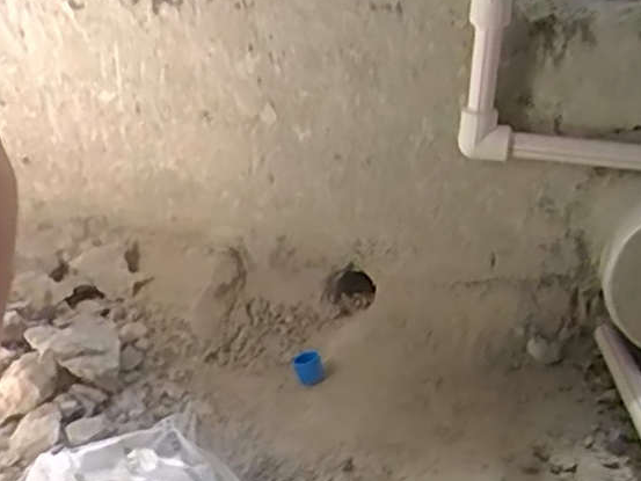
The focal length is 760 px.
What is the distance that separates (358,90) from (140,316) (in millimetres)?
279

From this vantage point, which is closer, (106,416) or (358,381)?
(106,416)

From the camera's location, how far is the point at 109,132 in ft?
2.378

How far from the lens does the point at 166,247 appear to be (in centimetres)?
74.9

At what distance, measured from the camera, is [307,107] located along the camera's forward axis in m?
0.673

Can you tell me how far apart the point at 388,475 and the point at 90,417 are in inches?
8.67

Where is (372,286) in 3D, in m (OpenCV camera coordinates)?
(0.050, 0.045, 0.729)

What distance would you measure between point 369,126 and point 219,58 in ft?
0.470

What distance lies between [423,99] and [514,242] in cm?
15.1

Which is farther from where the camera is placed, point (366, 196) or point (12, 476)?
point (366, 196)

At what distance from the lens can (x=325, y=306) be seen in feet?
2.400

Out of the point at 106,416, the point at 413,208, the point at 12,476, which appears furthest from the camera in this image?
the point at 413,208

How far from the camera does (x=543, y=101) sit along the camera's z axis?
2.180ft

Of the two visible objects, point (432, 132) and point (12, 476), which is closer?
point (12, 476)

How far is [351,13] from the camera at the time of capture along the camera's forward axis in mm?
636

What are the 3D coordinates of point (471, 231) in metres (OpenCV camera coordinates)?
(0.136, -0.008, 0.682)

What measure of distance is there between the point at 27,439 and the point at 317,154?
1.086ft

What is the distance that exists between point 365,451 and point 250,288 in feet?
0.782

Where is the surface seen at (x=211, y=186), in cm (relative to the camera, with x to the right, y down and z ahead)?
(-10.4, -5.2, 73.7)

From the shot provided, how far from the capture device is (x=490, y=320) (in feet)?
2.203

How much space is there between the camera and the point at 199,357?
0.665 meters

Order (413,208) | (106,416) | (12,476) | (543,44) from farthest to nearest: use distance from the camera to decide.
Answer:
(413,208)
(543,44)
(106,416)
(12,476)

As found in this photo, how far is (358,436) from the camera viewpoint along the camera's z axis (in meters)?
0.572
